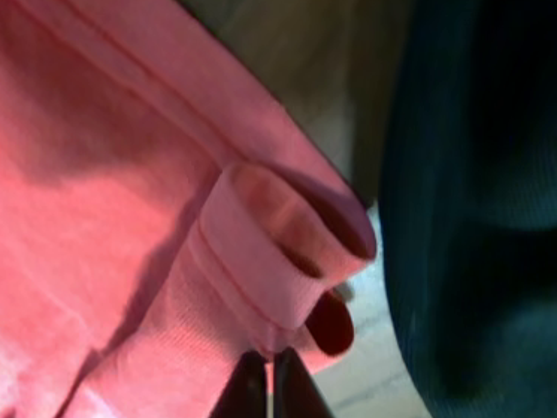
What's the distance to the bunched hem at column 256, row 267 from the camera position? Answer in a sentence.
I'd estimate 9.9 centimeters.
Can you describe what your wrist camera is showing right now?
A reddish-pink piece of fabric with stitched hems fills the left and middle of the view, with one edge folded and bunched up near the centre. On the right is a dark, blurry shape, and a pale surface shows between the two. The dark tips of the gripper are at the bottom edge, close to the fabric.
How far from the camera would you say the spot at column 514, row 314 is? Tell me briefly.
About 8.7 centimeters from the camera.
Quick one: depth of the spot at column 308, row 148? Answer in a sentence.
The camera is 9.3 centimeters from the spot at column 308, row 148.
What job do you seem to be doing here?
Handling or folding a garment
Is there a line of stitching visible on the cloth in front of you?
Yes, a stitched seam runs along the edge of the cloth.
